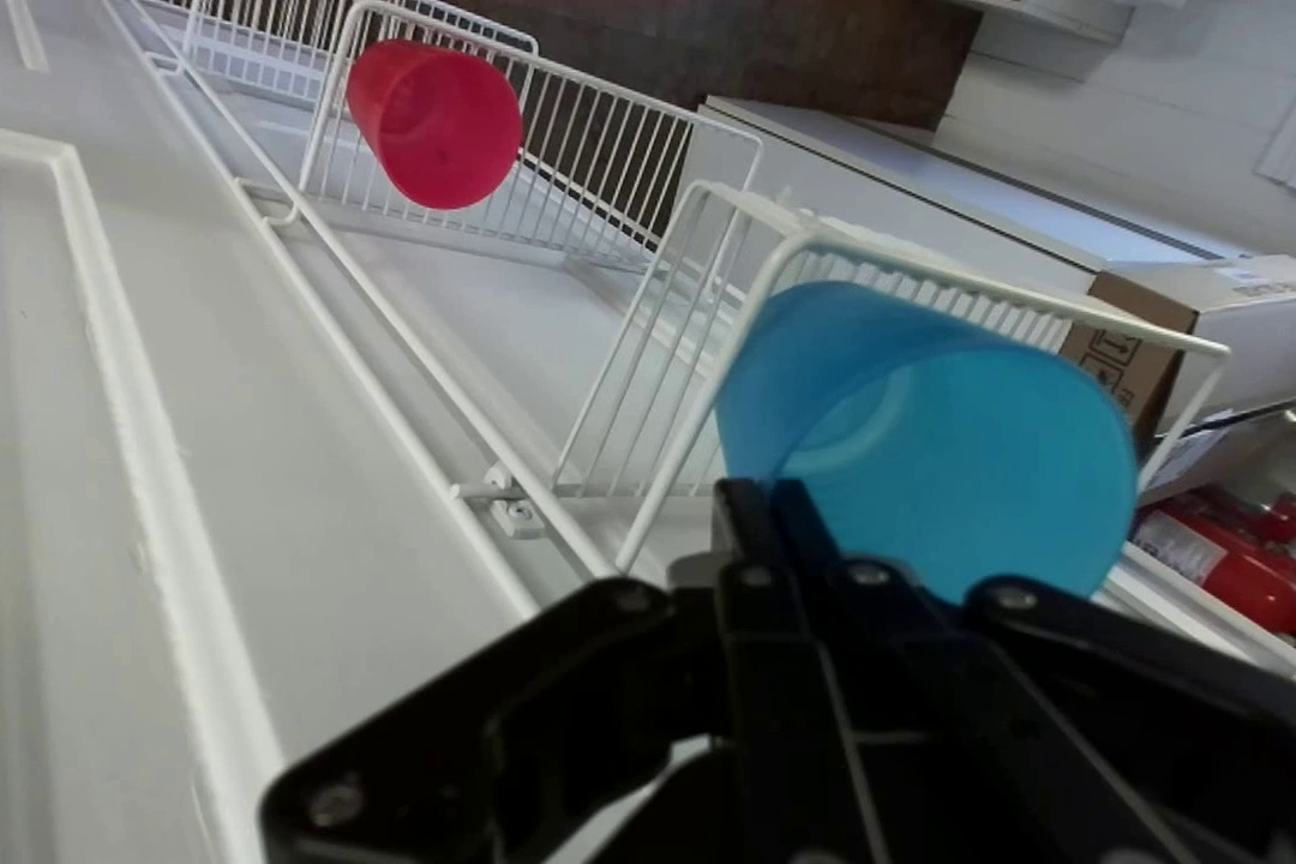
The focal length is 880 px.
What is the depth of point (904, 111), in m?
1.85
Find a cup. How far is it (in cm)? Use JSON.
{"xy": [971, 455], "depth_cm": 19.7}
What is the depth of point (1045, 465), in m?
0.19
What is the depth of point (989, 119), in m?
1.84
